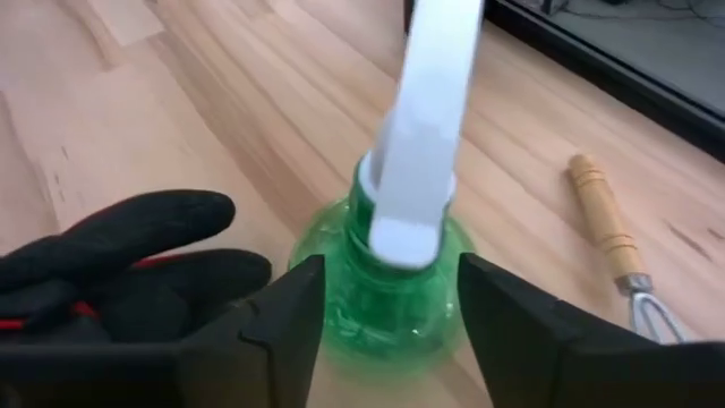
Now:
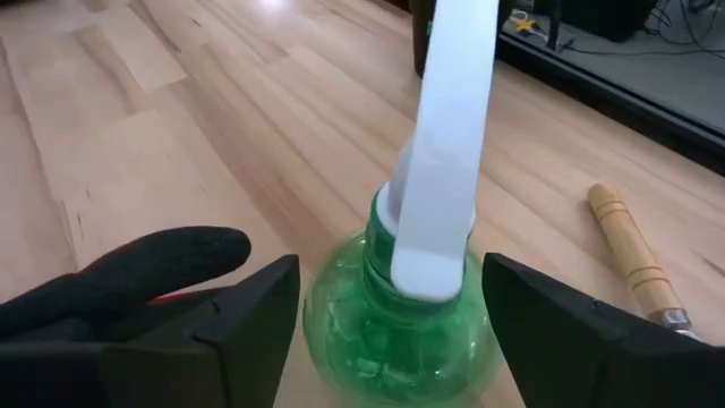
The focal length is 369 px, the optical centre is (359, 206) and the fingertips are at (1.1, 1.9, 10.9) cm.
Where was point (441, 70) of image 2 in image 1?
[427, 36]
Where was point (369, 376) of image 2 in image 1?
[350, 335]
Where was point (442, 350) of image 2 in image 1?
[420, 311]
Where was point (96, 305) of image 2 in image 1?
[82, 267]
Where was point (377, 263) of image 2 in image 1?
[359, 230]
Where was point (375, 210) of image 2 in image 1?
[358, 177]
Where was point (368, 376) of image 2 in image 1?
[349, 335]
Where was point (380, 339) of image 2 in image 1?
[360, 301]
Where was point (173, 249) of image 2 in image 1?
[158, 213]
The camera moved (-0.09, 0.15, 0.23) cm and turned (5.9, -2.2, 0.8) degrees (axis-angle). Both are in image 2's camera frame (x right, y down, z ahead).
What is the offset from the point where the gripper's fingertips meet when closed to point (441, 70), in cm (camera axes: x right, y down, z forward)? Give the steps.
In image 1: (427, 36)
Lens distortion: small
Without the rotation = (427, 36) rotated by (-5.9, 2.2, -0.8) degrees = (437, 78)
Disparity in y = 78 − 70 = 8 px, too small to triangulate
Depth ≈ 7.4 cm
Right of the camera = (x − centre x) × depth ÷ focal length = (441 − 359) × 7.4 ÷ 369 = 1.6 cm
Down from the camera = (y − centre y) × depth ÷ focal length = (70 − 206) × 7.4 ÷ 369 = -2.7 cm
Offset = (right, down, depth) − fingertips = (1.6, -2.7, 7.4) − (1.1, 1.9, 10.9) = (0.5, -4.6, -3.5) cm
Between the fingers? no
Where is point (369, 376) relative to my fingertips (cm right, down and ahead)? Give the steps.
In image 1: (350, 335)
Lens distortion: small
Without the rotation = (350, 335) rotated by (-5.9, 2.2, -0.8) degrees = (366, 379)
Disparity in x = 366 − 369 = -3 px, too small to triangulate
Depth ≈ 13.6 cm
Right of the camera = (x − centre x) × depth ÷ focal length = (369 − 359) × 13.6 ÷ 369 = 0.4 cm
Down from the camera = (y − centre y) × depth ÷ focal length = (376 − 206) × 13.6 ÷ 369 = 6.3 cm
Offset = (right, down, depth) − fingertips = (0.4, 6.3, 13.6) − (1.1, 1.9, 10.9) = (-0.7, 4.4, 2.7) cm
Between the fingers? no
